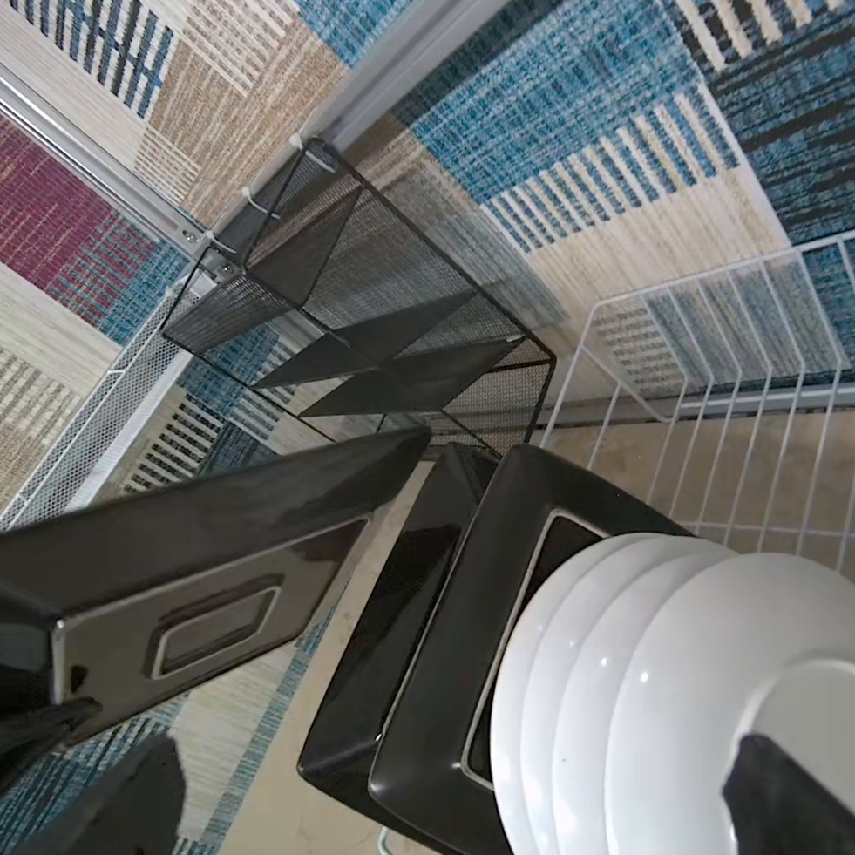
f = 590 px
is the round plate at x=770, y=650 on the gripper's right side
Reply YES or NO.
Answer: YES.
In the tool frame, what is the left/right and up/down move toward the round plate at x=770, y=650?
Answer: 13.9 cm to the right, 10.5 cm down.
